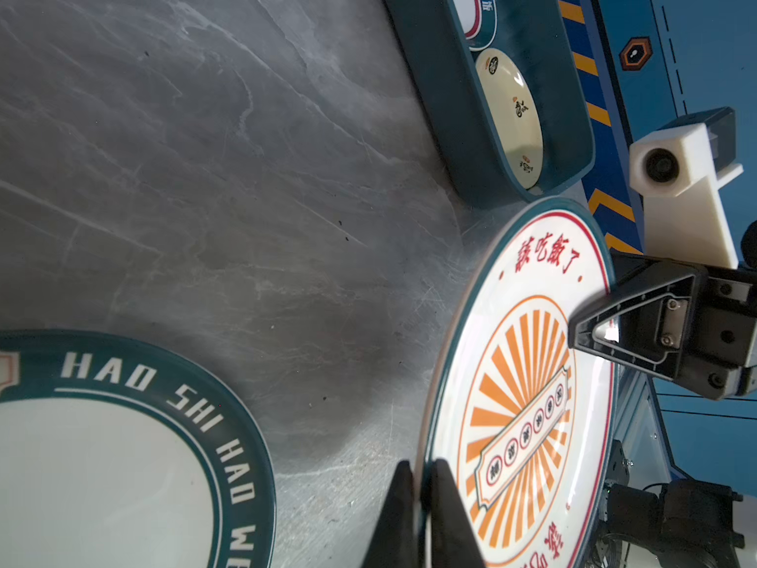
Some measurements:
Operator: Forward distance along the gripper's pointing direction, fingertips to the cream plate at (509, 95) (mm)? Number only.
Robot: 420
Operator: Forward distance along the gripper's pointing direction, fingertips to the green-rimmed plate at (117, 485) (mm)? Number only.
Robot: 31
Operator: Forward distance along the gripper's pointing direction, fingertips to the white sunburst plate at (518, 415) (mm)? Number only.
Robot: 48
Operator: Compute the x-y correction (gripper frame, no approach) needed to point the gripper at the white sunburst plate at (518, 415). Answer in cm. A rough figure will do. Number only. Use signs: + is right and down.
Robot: 4, 3
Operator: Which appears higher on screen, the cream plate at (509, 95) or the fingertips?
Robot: the cream plate at (509, 95)
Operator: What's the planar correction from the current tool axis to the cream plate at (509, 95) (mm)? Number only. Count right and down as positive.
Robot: 108, -105
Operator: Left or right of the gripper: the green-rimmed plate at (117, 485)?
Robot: left
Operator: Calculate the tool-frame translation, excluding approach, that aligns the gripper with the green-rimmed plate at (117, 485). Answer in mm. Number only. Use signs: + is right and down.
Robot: -135, 50
